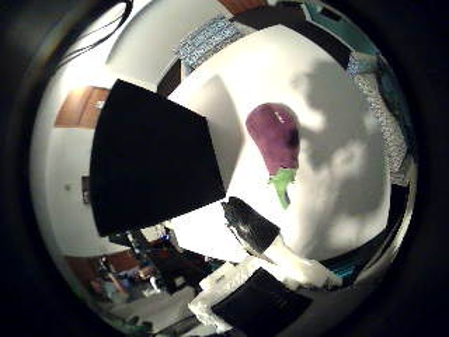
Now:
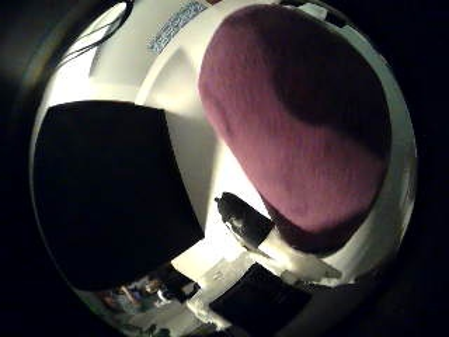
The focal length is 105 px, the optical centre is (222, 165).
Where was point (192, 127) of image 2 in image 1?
[229, 132]
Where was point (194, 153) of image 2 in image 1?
[228, 145]
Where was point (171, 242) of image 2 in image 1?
[211, 190]
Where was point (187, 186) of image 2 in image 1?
[220, 163]
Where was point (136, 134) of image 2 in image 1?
[196, 129]
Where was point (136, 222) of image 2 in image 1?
[197, 173]
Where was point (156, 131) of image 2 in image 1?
[204, 130]
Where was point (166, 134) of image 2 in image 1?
[208, 132]
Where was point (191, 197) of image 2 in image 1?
[221, 169]
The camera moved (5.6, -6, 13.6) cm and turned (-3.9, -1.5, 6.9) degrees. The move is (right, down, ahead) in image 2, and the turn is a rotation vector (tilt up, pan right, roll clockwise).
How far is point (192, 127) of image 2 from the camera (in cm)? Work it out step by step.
Same point in image 1: (229, 132)
Lens distortion: small
Corrected for the turn = (229, 132) rotated by (3.9, 1.5, -6.9) degrees = (227, 123)
Shift in x = 227 - 192 = 35 px
Pixels from centre = 227 - 222 = 5 px
Depth = (focal length * move right - pixels from centre * move ahead) / shift = (105 * 5.6 - 5 * 13.6) / 35 = (588 - 68) / 35 = 520 / 35 = 14.9 cm
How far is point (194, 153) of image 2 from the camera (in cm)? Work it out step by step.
Same point in image 1: (228, 145)
Lens distortion: small
Corrected for the turn = (228, 145) rotated by (3.9, 1.5, -6.9) degrees = (228, 137)
Shift in x = 228 - 194 = 34 px
Pixels from centre = 228 - 222 = 6 px
Depth = (focal length * move right - pixels from centre * move ahead) / shift = (105 * 5.6 - 6 * 13.6) / 34 = (588 - 81.6) / 34 = 506.4 / 34 = 14.9 cm
